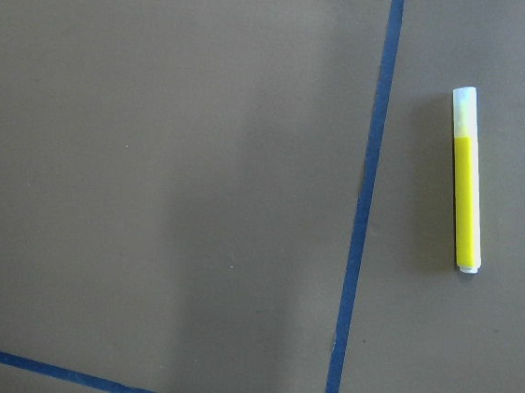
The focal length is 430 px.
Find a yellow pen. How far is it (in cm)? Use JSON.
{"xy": [466, 193], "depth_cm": 30.9}
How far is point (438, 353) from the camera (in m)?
0.319
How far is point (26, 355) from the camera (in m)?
0.370
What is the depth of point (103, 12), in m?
0.361
